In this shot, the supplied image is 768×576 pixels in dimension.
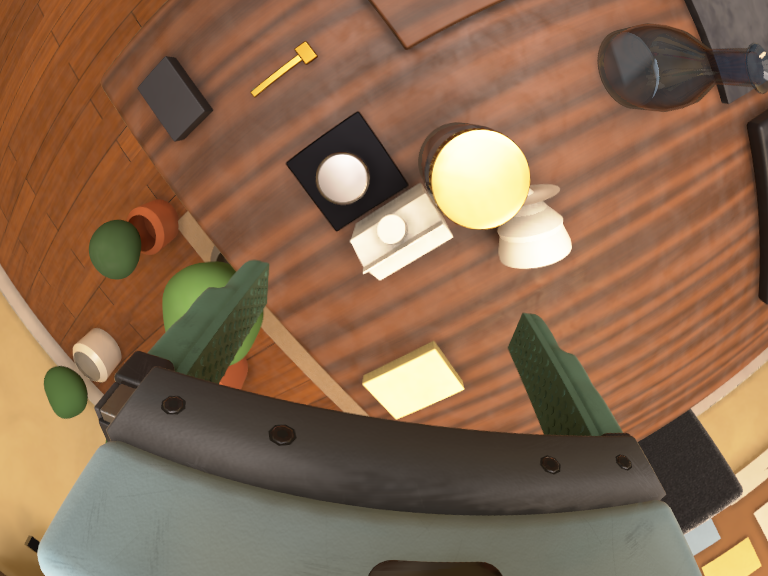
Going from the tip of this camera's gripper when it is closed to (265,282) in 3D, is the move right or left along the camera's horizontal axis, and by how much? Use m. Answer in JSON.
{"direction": "left", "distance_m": 0.053}

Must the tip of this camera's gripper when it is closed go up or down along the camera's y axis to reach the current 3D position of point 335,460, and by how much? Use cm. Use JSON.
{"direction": "down", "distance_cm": 1.9}

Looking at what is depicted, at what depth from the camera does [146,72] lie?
0.350m

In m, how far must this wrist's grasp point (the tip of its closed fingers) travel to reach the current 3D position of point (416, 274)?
0.334

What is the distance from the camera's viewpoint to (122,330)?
147.5cm

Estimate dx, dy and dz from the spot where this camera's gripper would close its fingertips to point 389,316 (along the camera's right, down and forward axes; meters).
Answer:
(0.003, 0.032, 0.363)

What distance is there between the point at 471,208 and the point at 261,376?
148.0cm

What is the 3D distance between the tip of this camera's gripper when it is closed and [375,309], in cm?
35.9

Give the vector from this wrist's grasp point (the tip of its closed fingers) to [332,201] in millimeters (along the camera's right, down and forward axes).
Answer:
(-63, -106, 241)

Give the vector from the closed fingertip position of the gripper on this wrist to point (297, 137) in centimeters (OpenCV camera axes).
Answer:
(-11.0, -19.0, 24.9)

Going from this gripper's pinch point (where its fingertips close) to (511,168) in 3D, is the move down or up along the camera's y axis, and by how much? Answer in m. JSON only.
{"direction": "up", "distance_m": 0.113}

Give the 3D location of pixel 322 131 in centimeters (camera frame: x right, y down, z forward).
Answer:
(-7.3, -18.6, 39.8)

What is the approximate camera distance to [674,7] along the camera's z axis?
10.88 inches

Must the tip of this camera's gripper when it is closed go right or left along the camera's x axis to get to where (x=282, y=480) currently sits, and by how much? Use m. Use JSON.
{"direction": "left", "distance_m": 0.020}

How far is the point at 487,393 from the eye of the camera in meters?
0.584

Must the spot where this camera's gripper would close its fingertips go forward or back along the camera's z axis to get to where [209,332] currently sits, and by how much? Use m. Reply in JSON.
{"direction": "back", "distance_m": 0.057}

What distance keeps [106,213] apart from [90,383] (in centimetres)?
121.6

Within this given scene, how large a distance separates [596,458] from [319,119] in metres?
0.424

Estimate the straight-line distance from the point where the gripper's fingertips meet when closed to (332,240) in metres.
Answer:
0.327

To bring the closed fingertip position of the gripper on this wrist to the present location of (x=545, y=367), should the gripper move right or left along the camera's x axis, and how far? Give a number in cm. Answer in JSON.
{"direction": "right", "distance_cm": 5.5}
